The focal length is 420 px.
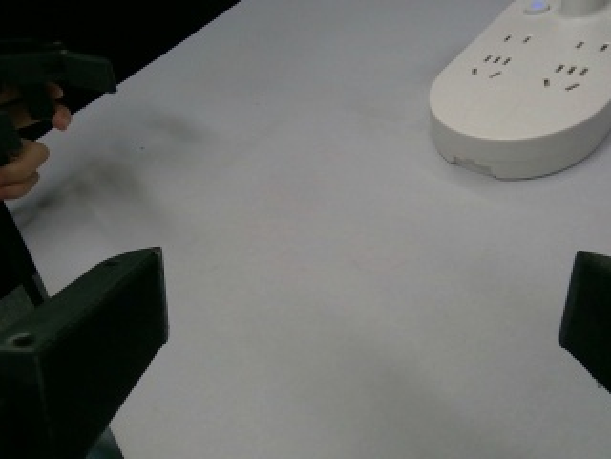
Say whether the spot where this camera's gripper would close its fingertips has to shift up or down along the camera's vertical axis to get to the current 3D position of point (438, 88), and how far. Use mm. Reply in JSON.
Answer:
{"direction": "up", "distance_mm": 95}

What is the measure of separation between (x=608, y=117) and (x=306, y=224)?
0.574 feet

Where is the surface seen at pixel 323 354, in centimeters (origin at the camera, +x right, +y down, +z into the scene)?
(0.9, 6.2, 20.5)

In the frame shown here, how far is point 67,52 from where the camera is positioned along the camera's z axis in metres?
0.318

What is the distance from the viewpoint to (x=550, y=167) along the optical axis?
21.5 centimetres

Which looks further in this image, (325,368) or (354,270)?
(354,270)

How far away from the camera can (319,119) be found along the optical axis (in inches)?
13.06

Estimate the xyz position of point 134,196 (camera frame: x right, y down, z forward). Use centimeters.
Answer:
(-14.5, -2.8, 35.7)

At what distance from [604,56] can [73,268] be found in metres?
0.379

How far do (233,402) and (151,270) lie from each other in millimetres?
144

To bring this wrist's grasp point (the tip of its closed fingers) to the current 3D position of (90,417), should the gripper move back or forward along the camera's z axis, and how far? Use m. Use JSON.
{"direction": "back", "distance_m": 0.046}

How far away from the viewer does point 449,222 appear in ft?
0.742

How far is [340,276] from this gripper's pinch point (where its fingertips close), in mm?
120

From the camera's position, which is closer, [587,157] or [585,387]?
[585,387]

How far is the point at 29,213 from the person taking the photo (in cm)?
40.7

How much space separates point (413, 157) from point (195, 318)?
6.66 inches

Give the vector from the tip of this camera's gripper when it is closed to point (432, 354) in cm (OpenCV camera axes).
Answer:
(4.5, 4.8, 7.3)

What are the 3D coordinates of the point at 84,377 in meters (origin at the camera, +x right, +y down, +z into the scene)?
(-0.034, 0.023, 0.065)

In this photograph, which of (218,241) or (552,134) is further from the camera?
(218,241)

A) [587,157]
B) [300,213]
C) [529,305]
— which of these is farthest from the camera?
[300,213]

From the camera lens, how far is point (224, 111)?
1.295 ft

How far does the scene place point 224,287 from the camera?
25.5 cm

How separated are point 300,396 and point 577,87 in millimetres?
213

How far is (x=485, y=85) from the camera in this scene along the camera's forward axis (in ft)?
0.786

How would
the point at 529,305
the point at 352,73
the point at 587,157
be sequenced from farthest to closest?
the point at 352,73 > the point at 587,157 > the point at 529,305

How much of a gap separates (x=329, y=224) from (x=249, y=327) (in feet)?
0.257

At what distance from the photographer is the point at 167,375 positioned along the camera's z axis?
0.231 meters
